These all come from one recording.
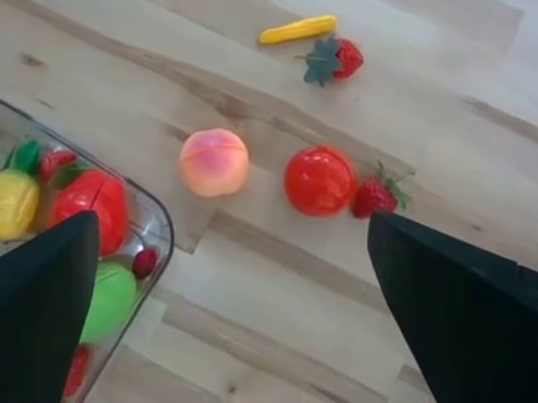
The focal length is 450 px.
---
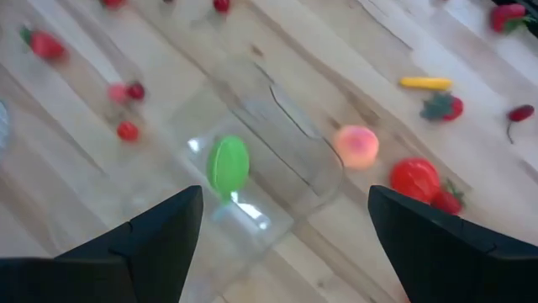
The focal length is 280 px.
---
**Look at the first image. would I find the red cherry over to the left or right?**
Left

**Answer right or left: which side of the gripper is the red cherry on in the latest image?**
Left

